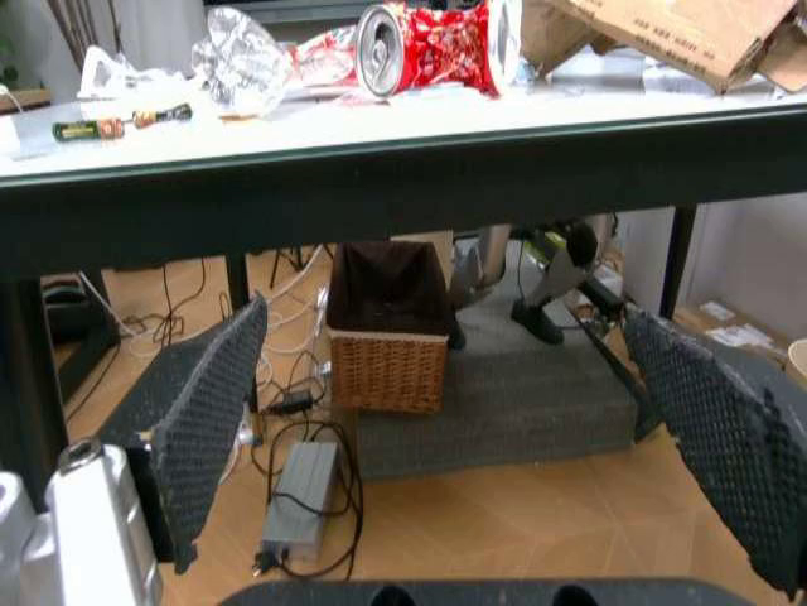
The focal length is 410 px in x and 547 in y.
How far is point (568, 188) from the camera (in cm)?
23.9
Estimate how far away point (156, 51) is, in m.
2.317
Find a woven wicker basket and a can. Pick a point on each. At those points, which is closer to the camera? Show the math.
Woven wicker basket: pixel (385, 371), depth: about 106.1 cm
Can: pixel (407, 47), depth: about 31.6 cm
Depths: 31.6 < 106.1
Answer: can
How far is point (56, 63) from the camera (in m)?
2.290
